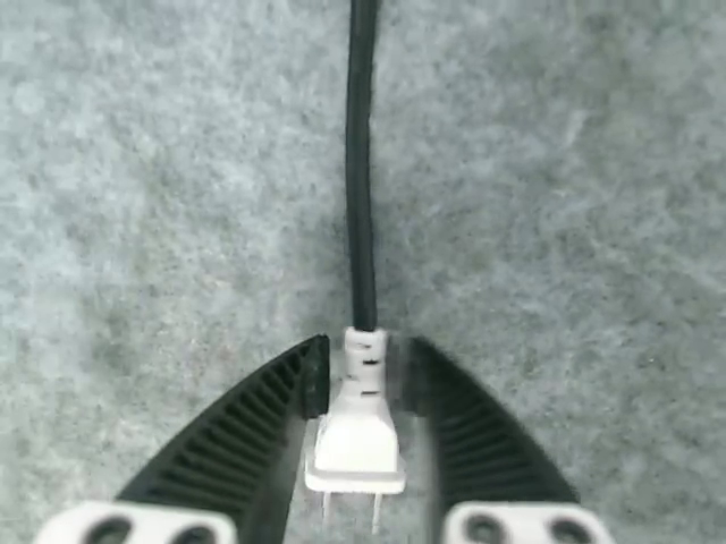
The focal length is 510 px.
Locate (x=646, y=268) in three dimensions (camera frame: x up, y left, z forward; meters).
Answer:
(0.000, -0.069, 0.124)

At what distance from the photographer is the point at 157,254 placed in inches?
4.99

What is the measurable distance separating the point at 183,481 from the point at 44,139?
0.088 metres

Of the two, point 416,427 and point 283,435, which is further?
point 416,427

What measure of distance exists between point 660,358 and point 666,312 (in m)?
0.012

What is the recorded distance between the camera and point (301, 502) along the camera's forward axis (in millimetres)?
141

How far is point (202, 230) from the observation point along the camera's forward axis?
12.5 centimetres

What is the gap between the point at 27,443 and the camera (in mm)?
140

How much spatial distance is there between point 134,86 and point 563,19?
9.7 centimetres

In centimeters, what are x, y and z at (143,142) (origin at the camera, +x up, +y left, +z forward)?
(2.9, 5.0, 12.1)

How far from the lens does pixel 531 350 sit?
129 mm

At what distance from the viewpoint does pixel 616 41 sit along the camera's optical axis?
4.44 inches

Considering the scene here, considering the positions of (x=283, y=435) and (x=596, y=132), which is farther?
(x=596, y=132)

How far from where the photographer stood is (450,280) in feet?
0.414

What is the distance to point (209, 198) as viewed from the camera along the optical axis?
0.123 meters

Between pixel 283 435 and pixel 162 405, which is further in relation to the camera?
pixel 162 405

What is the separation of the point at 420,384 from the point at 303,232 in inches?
1.77

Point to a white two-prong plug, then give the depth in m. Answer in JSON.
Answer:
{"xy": [357, 436], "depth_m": 0.121}
